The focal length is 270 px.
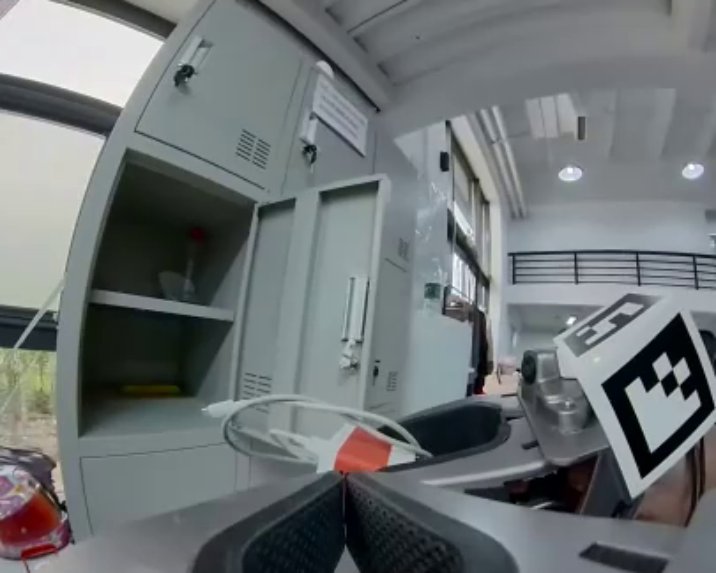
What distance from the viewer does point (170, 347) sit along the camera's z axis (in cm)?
64.7

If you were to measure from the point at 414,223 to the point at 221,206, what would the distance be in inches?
27.79

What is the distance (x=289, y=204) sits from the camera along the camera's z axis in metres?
0.46

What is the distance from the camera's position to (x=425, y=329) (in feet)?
3.18

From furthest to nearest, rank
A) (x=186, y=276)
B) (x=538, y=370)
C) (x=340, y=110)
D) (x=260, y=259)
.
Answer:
(x=340, y=110)
(x=186, y=276)
(x=260, y=259)
(x=538, y=370)

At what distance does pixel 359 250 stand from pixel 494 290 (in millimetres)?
6338

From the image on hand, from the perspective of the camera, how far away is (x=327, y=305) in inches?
15.12

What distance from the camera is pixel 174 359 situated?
65.0cm

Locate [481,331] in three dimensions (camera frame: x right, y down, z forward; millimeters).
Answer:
(1352, 454, 2764)

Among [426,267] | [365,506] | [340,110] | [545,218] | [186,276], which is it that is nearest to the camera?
[365,506]

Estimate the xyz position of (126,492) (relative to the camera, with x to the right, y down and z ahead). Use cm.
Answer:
(-34.0, 28.6, 23.1)

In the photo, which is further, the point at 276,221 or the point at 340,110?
the point at 340,110

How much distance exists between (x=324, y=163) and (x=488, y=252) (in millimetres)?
6370

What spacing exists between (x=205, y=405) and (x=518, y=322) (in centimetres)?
697.5

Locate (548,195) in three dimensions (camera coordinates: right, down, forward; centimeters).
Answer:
(440.3, -226.3, 561.0)

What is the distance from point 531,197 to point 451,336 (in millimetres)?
6452

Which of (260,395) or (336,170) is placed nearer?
(260,395)

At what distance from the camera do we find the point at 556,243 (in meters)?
5.68

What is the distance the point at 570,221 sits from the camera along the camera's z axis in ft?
18.19

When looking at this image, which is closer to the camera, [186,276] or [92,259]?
[92,259]

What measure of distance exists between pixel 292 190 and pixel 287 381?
39.5cm

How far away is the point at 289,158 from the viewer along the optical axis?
1.810 feet

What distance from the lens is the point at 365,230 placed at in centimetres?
38.9
